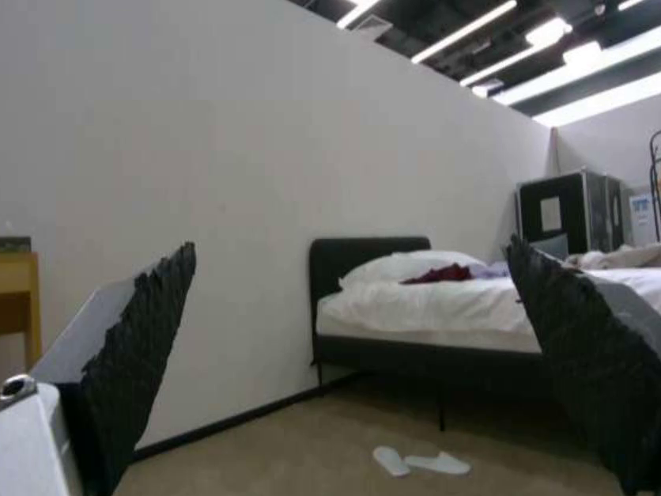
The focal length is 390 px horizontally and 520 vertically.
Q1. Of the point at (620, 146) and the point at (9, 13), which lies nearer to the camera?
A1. Closer: the point at (9, 13)

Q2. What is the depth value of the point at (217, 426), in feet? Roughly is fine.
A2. It's 7 feet away.

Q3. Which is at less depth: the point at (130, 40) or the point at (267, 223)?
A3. It's the point at (130, 40).

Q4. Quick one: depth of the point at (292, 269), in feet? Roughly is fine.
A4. It's roughly 8 feet from the lens.

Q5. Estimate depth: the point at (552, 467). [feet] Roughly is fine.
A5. It's about 5 feet away.

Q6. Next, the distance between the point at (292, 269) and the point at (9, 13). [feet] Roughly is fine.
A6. 6 feet or so.

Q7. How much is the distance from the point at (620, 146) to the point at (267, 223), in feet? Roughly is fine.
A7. 16 feet or so.

